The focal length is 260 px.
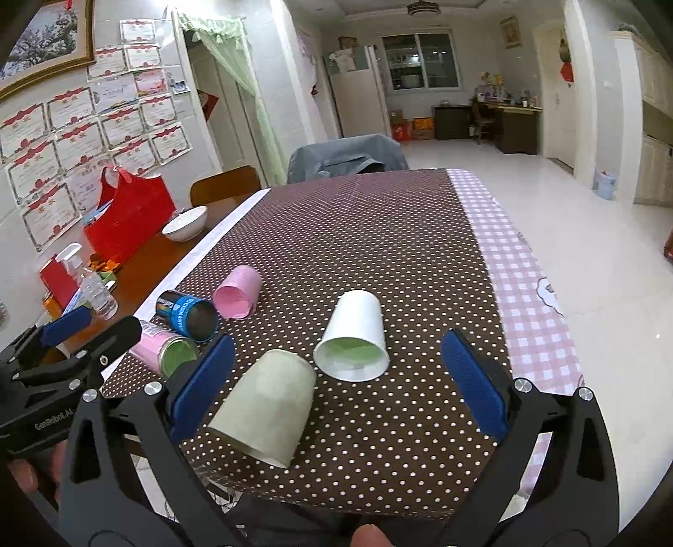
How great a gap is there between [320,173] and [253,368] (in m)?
0.909

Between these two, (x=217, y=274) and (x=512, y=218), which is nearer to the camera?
(x=217, y=274)

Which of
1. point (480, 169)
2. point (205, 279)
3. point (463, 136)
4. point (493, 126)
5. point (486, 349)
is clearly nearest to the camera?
point (486, 349)

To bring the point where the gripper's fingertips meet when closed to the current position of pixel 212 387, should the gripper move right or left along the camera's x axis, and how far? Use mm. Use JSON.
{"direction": "left", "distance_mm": 50}

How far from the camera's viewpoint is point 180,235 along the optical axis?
682mm

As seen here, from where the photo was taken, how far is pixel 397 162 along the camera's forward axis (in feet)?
3.161

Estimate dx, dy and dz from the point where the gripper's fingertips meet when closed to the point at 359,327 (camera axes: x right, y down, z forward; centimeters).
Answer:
(2.0, 2.7, 11.0)

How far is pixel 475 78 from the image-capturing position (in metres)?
3.405

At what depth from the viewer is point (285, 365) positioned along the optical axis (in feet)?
0.730

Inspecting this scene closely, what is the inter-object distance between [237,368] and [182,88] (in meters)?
1.731

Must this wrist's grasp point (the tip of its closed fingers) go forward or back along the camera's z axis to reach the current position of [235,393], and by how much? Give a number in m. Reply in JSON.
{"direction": "forward", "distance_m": 0.065}

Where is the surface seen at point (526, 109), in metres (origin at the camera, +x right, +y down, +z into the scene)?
(2.669, -2.121, 2.451)

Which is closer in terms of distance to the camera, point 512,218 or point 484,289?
point 484,289

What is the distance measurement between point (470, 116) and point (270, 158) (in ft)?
11.848

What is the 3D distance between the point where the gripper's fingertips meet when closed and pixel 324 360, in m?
0.150

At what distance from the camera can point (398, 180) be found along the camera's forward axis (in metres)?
0.706

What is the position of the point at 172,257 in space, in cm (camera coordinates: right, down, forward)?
(-47.0, -0.7, 63.4)

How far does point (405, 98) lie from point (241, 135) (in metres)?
3.432

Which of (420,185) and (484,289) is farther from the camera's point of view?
(420,185)

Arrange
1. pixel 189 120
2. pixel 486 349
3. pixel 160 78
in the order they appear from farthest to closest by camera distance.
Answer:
pixel 189 120 > pixel 160 78 > pixel 486 349

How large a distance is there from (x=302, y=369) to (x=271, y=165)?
2492 millimetres

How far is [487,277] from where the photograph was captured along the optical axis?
0.328 m

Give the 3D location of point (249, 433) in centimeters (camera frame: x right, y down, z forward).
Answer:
(-6.6, 13.0, 15.6)

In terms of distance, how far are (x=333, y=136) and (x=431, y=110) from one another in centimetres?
235.9

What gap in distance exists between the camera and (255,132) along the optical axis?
2.213m

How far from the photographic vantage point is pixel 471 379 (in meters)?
0.079

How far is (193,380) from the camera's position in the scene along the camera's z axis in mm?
73
